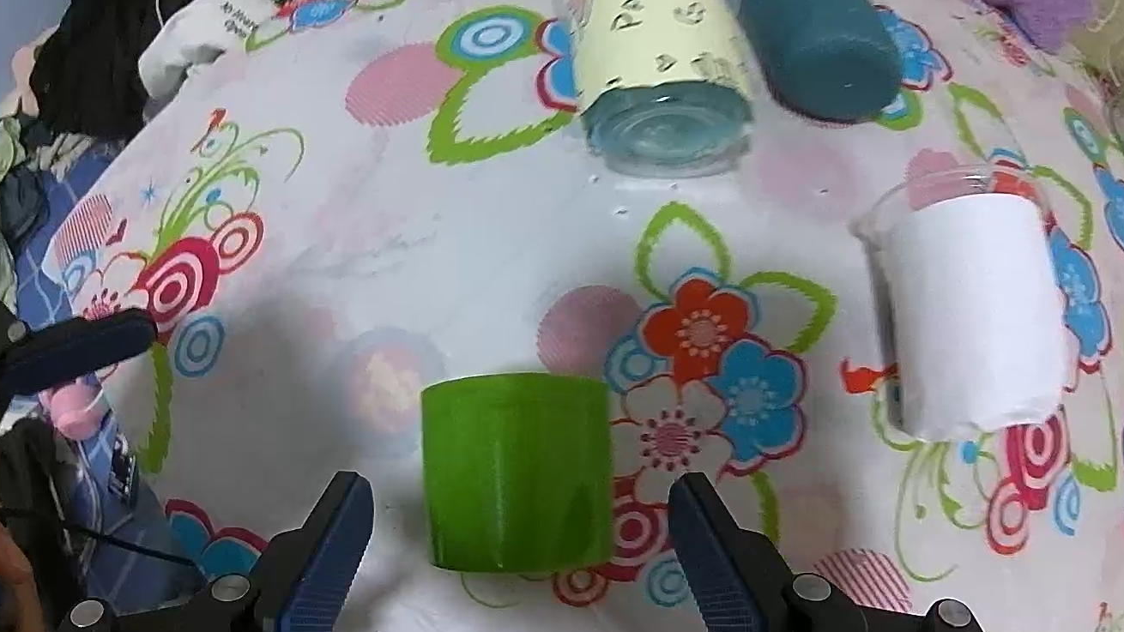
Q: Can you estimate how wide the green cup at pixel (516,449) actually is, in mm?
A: 47
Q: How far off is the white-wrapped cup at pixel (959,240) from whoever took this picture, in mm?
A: 113
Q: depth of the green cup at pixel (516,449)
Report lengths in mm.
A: 119
